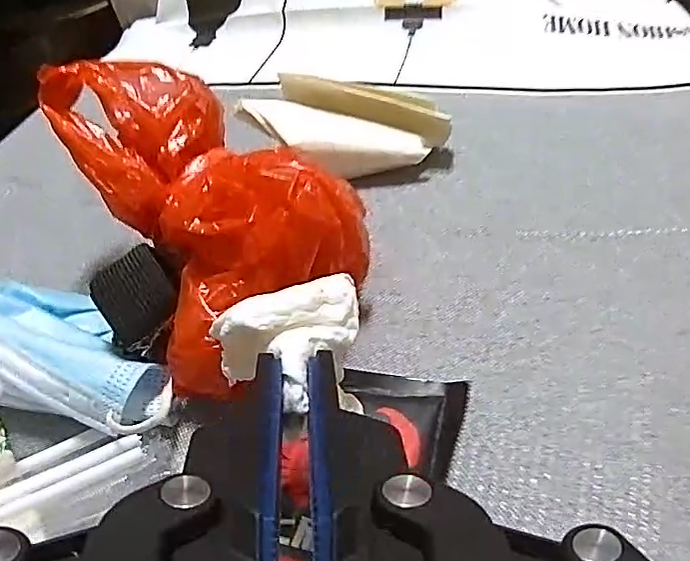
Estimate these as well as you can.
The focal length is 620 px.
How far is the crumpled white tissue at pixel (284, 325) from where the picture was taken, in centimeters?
The z-distance from the camera to the crumpled white tissue at pixel (284, 325) is 13.4 cm.
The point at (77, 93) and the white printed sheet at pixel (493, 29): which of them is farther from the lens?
Of the point at (77, 93) and the white printed sheet at pixel (493, 29), the more distant from the viewpoint is the white printed sheet at pixel (493, 29).
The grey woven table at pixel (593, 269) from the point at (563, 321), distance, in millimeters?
The 3D distance between the grey woven table at pixel (593, 269) and the point at (563, 321) comes to 29 mm.
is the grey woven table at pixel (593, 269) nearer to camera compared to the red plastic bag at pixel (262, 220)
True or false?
false
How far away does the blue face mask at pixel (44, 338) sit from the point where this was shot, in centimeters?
Seen from the camera, the blue face mask at pixel (44, 338) lies at a depth of 20.0 cm.
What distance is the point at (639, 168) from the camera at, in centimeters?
Looking through the camera, the point at (639, 168) is about 26.0 cm away.
